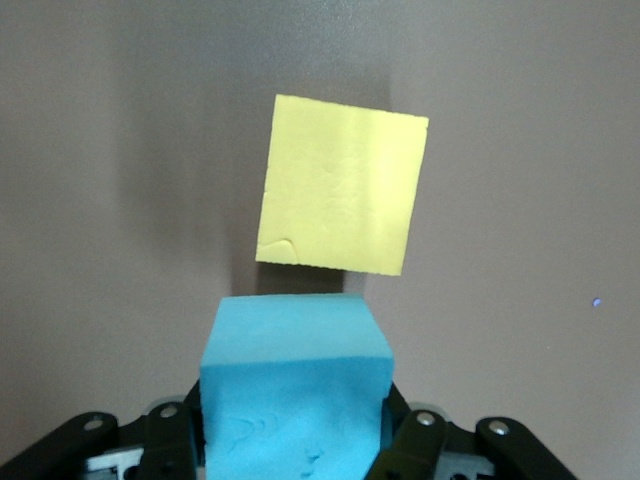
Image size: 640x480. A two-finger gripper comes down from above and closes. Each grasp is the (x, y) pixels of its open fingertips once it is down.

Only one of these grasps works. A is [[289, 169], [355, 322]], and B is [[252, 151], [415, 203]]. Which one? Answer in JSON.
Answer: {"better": "B", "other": "finger_hits_object"}

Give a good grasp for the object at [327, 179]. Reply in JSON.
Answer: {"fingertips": [[245, 174], [419, 198]]}

